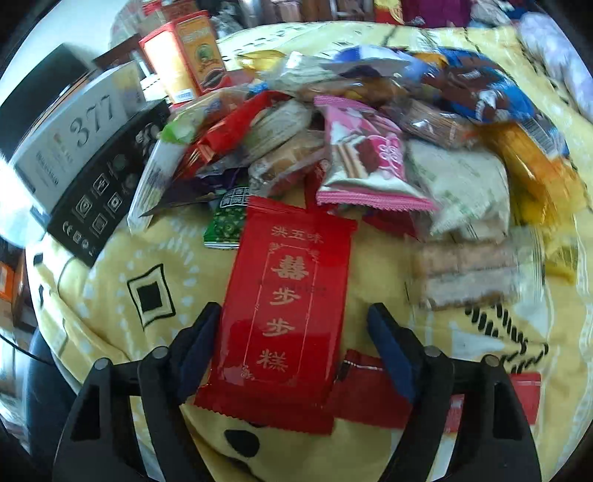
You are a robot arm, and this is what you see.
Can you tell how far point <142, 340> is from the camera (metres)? 0.119 metres
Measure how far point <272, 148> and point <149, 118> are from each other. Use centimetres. 16.0 centimetres
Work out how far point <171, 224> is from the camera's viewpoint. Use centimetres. 16.5 centimetres
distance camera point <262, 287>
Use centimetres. 10.4 centimetres
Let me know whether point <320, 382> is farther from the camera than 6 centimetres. Yep
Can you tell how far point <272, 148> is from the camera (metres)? 0.131 metres
